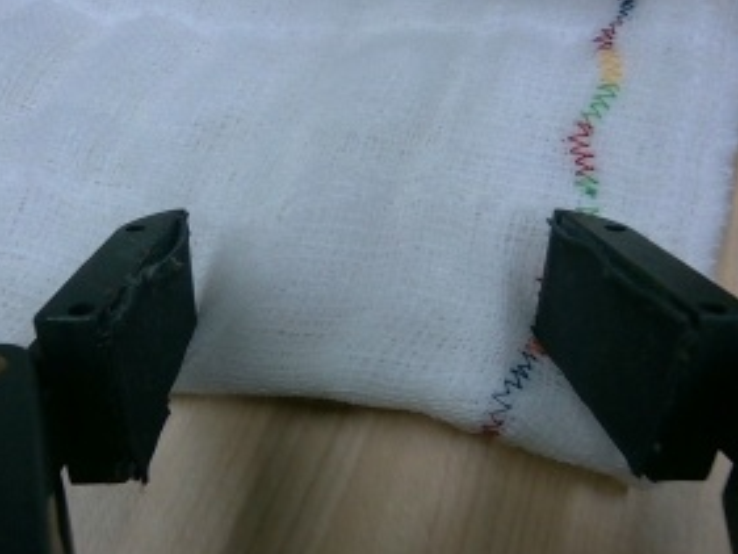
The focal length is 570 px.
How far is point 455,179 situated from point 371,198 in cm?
1.7

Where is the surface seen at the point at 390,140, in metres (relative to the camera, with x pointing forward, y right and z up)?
(0.121, 0.004, 0.029)

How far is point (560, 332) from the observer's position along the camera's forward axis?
92 millimetres

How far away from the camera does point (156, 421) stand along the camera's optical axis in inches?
3.14

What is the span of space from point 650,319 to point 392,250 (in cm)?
4.9

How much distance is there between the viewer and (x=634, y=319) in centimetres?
7.7

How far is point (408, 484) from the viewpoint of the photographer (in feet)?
0.331

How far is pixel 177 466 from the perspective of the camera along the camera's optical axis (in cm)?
10.1

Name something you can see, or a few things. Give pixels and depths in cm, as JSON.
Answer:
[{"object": "cloth", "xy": [300, 122], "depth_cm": 12.7}]

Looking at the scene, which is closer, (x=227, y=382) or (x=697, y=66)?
(x=227, y=382)

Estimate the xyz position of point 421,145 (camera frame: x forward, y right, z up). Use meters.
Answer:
(0.120, 0.011, 0.027)

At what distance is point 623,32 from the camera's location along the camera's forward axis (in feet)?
0.425

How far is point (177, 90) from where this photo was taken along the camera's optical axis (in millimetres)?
133

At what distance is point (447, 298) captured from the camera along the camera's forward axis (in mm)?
107

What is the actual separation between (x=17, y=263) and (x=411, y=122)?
86 mm

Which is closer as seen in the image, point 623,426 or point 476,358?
point 623,426

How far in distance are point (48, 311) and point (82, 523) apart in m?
0.052

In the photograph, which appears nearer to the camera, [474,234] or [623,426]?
[623,426]
